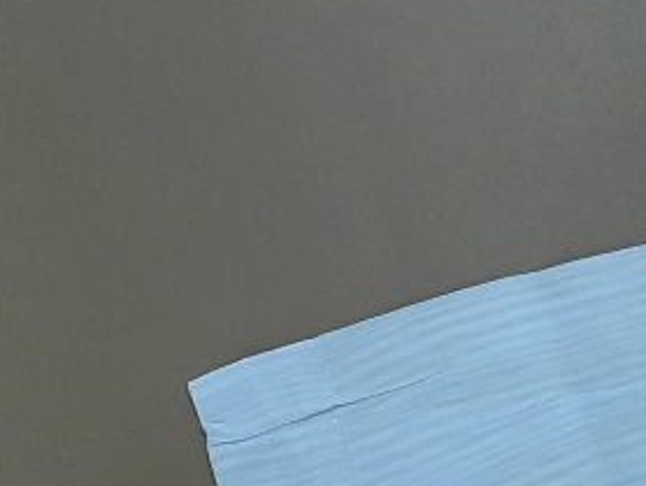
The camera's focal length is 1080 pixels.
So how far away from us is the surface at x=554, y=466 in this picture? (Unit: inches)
approx. 15 in
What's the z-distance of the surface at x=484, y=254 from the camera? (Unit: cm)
approx. 42 cm
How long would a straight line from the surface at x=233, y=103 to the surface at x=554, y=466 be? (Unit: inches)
approx. 7 in
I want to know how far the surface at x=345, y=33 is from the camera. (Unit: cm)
approx. 44 cm
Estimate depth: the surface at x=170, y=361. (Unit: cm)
approx. 38 cm
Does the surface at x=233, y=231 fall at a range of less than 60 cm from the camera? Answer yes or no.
yes
